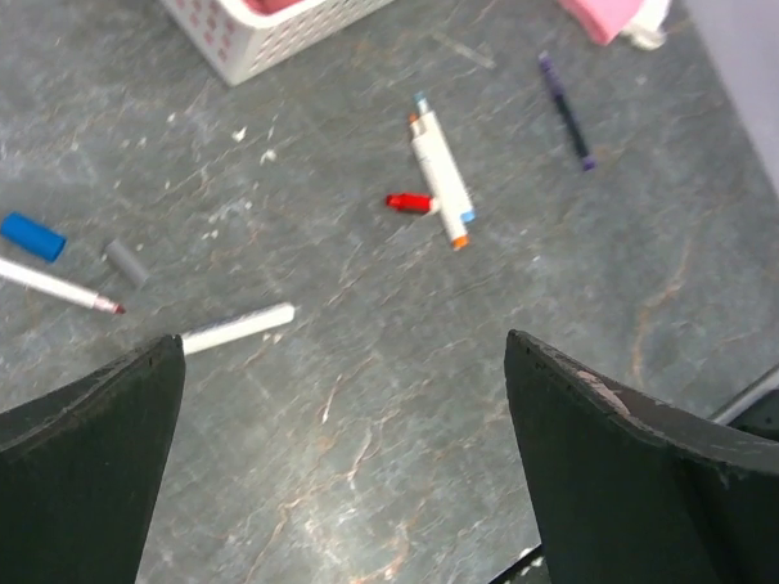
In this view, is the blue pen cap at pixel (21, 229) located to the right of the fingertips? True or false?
false
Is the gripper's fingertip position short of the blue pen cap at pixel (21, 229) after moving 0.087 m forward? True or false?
true
